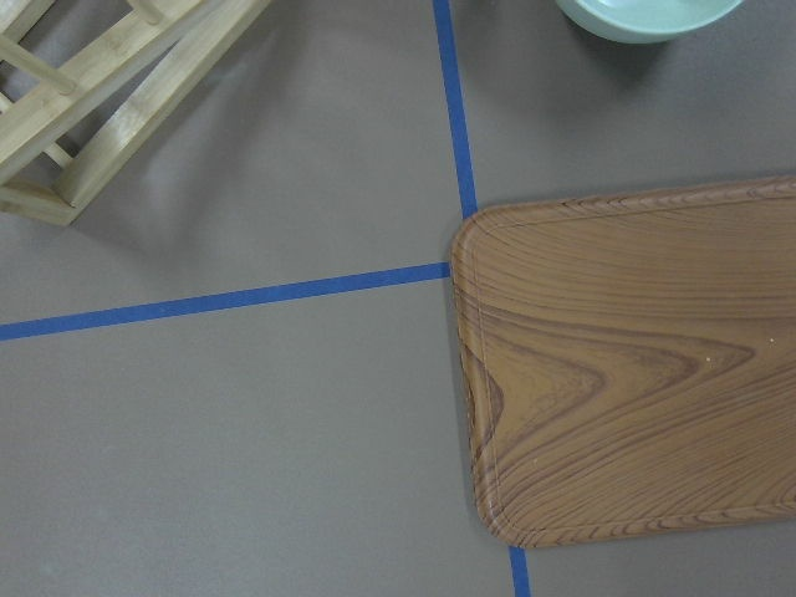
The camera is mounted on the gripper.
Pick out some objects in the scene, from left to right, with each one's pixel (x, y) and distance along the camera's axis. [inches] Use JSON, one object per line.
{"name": "wooden dish rack", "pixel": [192, 35], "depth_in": 13.8}
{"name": "brown wooden tray", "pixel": [628, 361], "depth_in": 14.4}

